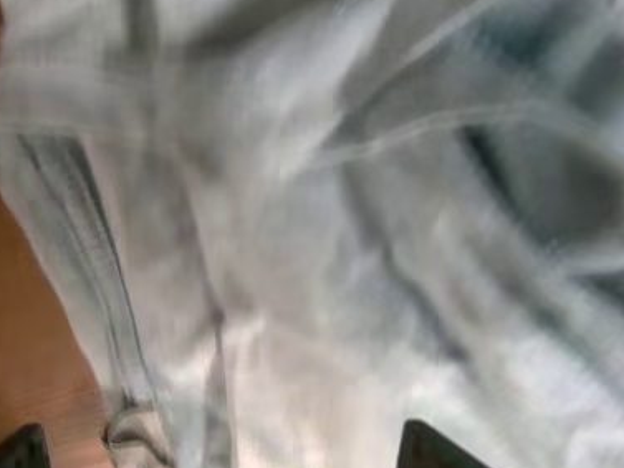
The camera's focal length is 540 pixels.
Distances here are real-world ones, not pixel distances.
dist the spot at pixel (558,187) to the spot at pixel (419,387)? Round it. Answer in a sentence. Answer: The distance from the spot at pixel (558,187) to the spot at pixel (419,387) is 6 centimetres.
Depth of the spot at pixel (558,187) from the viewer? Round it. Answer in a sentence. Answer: From the viewpoint of this photo, the spot at pixel (558,187) is 13 centimetres away.
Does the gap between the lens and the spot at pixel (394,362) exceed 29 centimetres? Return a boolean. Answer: false
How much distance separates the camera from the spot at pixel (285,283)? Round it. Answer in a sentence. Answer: The picture puts the spot at pixel (285,283) at a depth of 14 centimetres.
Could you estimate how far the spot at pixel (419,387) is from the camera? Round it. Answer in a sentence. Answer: The distance from the camera to the spot at pixel (419,387) is 14 centimetres.
